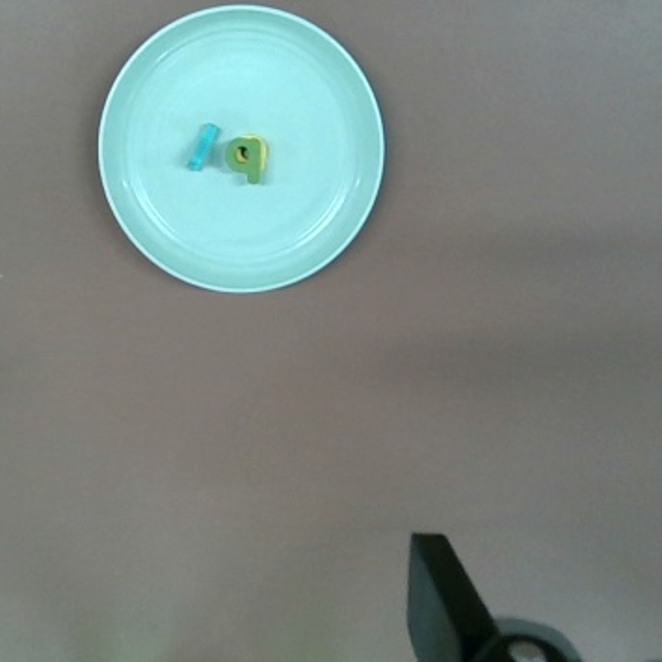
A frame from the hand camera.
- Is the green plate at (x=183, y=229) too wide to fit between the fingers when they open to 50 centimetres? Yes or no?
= No.
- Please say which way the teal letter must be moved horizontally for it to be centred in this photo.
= right
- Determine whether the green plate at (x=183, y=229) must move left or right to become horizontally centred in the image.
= right
